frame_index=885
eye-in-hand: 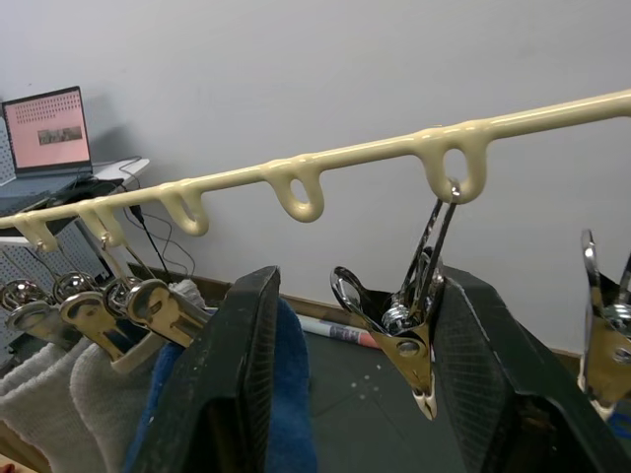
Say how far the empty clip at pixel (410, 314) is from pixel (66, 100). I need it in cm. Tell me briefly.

About 123.0 centimetres.

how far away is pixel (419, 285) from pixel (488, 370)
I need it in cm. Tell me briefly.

Just about 3.1 centimetres.

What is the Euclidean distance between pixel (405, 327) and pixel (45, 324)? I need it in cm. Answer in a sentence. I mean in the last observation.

The distance is about 14.3 centimetres.

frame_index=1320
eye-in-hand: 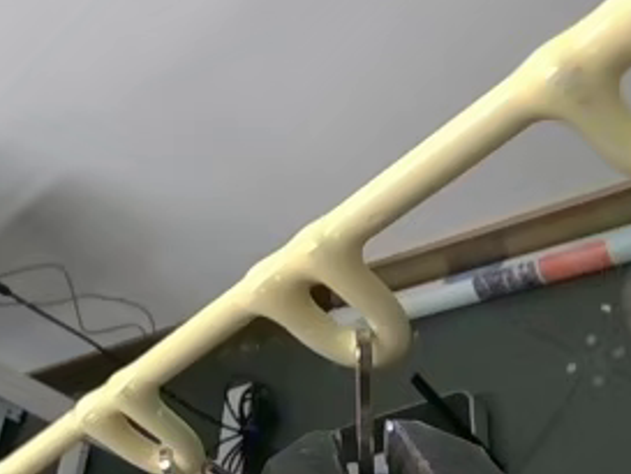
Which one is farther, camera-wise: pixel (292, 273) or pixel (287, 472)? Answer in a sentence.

Pixel (292, 273) is more distant.

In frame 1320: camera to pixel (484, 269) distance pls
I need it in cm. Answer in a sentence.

It's about 129.8 centimetres away.

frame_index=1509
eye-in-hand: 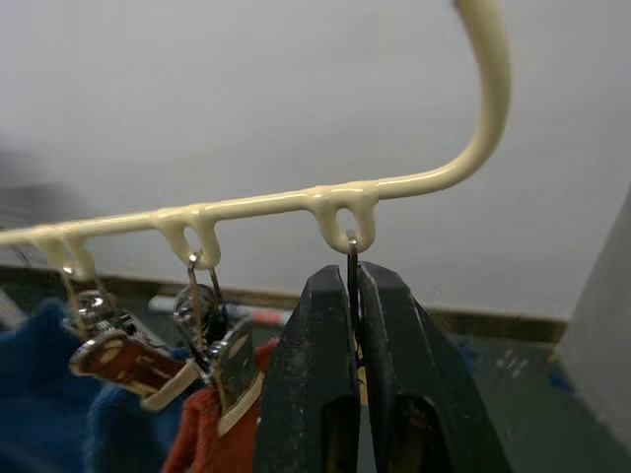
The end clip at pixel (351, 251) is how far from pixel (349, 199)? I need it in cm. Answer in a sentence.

It comes to 1.4 centimetres.

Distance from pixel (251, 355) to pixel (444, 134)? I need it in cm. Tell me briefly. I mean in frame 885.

Around 6.1 centimetres.

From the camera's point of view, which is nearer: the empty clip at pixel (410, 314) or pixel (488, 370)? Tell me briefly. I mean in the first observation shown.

Pixel (488, 370), it seems.

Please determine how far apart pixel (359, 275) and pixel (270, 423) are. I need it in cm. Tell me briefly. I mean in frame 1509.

4.3 centimetres

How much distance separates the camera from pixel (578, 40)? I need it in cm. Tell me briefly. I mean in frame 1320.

Around 9.8 centimetres.

